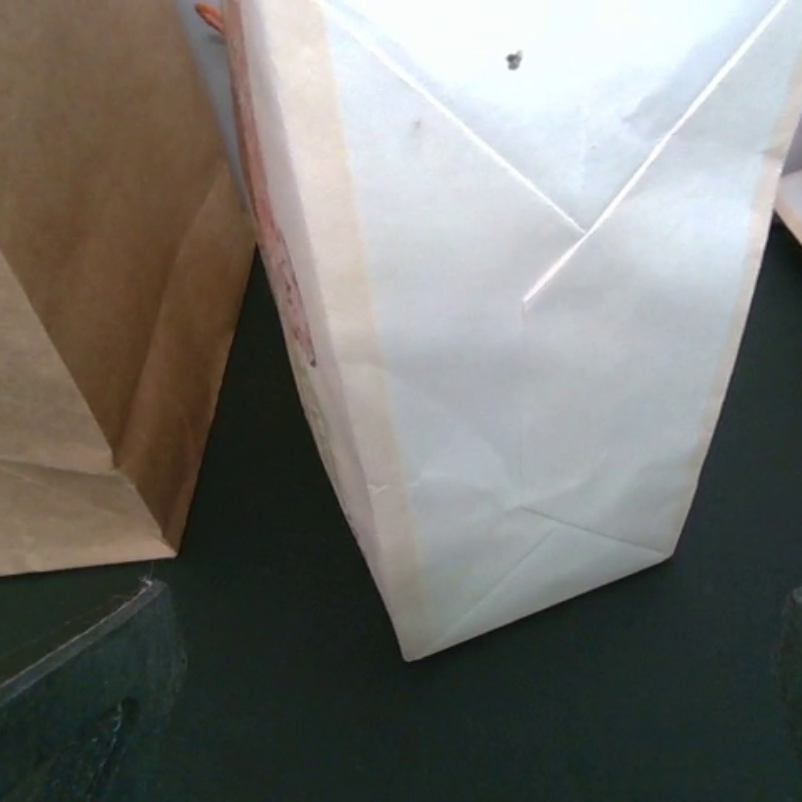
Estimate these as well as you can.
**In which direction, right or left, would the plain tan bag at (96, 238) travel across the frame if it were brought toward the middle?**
Right

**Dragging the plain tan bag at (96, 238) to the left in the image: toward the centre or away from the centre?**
Away from the centre

